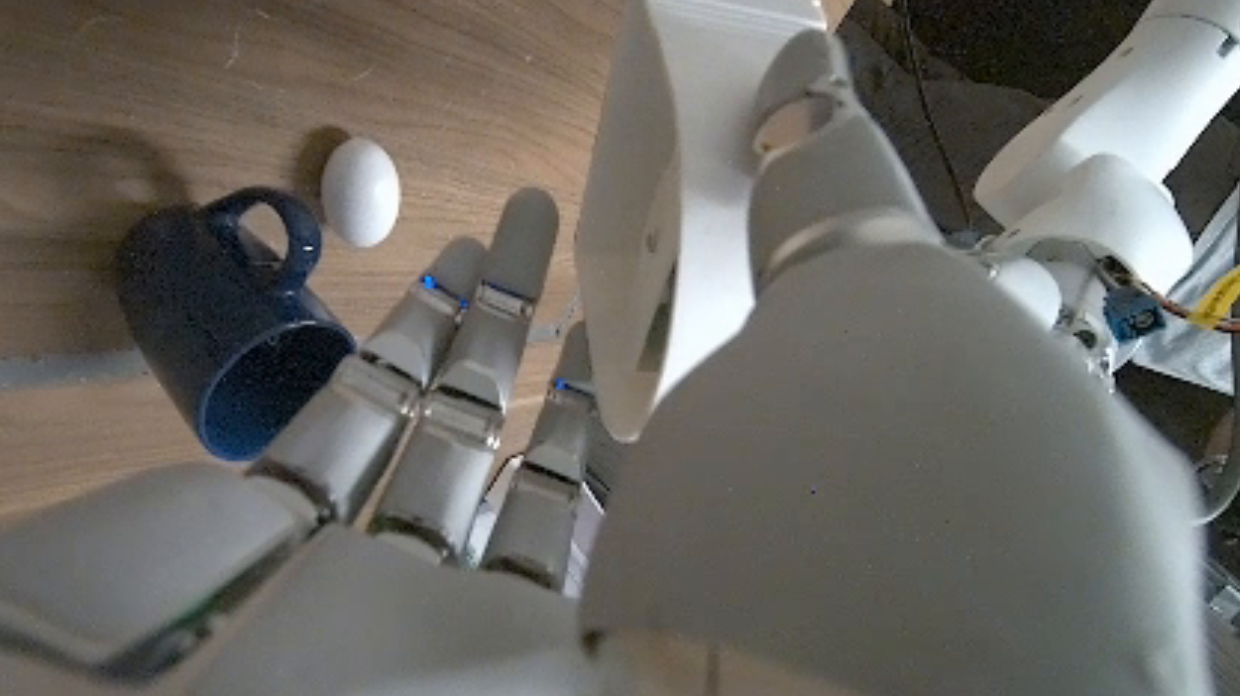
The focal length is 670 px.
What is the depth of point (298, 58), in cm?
33.8
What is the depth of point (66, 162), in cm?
29.1
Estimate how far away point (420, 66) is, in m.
0.396
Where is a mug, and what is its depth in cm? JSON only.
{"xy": [230, 316], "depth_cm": 29.6}
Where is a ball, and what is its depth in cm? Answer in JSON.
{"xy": [364, 182], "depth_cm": 37.8}
